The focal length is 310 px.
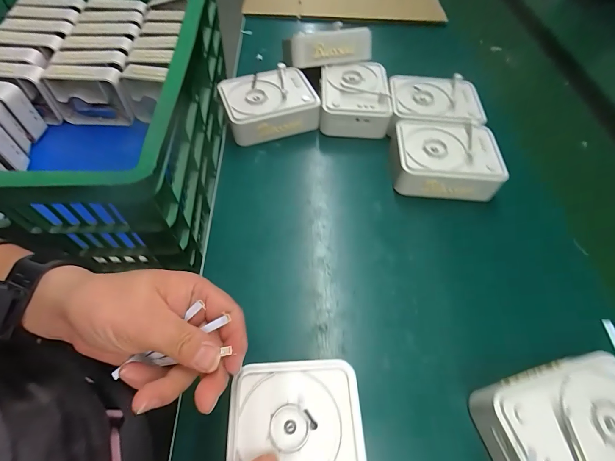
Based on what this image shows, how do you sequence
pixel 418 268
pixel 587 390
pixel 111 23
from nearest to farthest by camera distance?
pixel 587 390
pixel 418 268
pixel 111 23

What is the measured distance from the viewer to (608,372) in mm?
249

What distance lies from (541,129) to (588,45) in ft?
1.577

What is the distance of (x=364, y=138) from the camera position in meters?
0.442

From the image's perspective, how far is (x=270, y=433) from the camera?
0.718 feet

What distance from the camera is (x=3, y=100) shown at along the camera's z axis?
19.18 inches

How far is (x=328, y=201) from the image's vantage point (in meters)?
0.383

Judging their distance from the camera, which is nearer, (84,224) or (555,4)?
(84,224)

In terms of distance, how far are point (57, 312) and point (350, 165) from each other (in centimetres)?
34.0

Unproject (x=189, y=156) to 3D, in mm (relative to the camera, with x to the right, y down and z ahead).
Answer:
(-181, -114, 469)

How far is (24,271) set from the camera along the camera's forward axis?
8.87 inches

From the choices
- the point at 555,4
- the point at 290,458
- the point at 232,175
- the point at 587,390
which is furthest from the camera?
the point at 555,4

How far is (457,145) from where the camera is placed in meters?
0.380

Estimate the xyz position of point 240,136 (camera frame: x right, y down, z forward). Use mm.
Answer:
(-91, -127, 412)

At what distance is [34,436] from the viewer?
0.726 feet

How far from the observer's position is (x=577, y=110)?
58.7cm

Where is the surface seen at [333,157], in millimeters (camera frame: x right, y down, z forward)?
(37, -102, 425)

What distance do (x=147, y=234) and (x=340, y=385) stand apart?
0.934 feet

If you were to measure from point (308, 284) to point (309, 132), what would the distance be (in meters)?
0.232

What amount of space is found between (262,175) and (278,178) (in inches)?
0.84

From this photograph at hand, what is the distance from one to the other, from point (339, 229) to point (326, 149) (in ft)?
0.454

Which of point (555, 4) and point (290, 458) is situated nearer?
point (290, 458)

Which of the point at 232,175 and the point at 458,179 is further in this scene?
the point at 232,175
